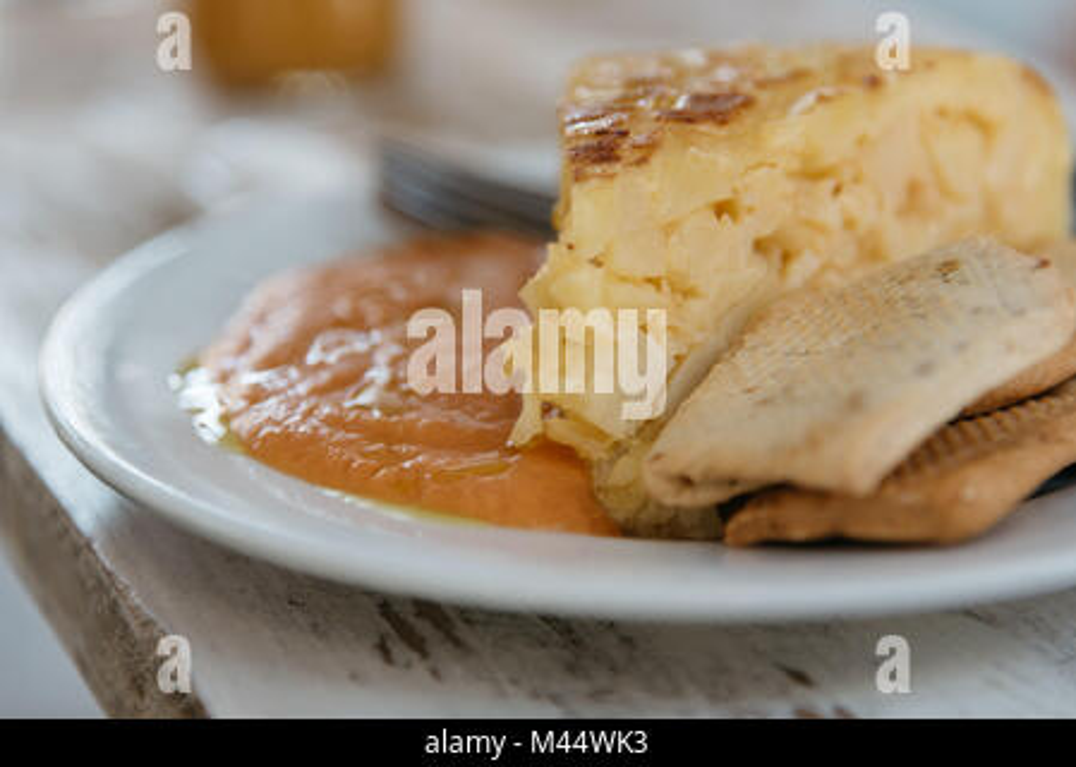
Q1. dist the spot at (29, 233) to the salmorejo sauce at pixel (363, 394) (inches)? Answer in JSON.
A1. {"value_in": 6.1}

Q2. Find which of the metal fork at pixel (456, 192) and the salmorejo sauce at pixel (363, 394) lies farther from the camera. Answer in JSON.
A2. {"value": "metal fork"}

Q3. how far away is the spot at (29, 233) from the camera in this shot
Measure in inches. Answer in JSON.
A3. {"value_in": 16.3}

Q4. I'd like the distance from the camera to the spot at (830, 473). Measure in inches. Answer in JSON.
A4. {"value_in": 8.9}

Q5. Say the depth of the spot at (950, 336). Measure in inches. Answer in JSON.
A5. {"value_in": 9.4}

